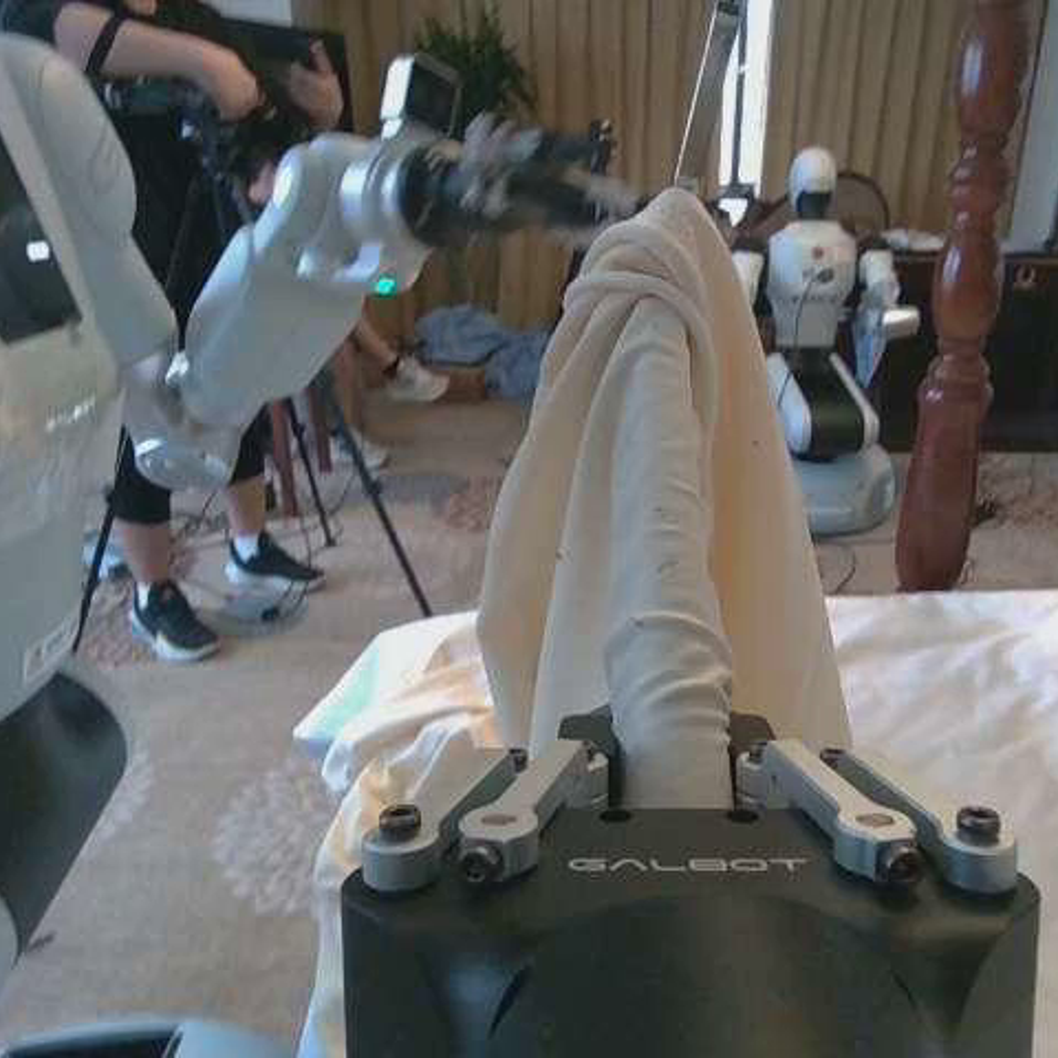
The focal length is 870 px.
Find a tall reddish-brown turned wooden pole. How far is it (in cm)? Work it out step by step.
Position in the image: (937, 508)
Endpoints: (935, 291), (999, 299)
Span in the image = √((999 - 935)² + (299 - 291)²) = 64 px
Physical span ≈ 7.6 cm
Distance = focal length · physical span / span in the image = 870 · 7.6 / 64 = 103.3 cm
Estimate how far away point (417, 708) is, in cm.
77.0
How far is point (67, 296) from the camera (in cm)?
45.7
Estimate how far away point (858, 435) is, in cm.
266.1
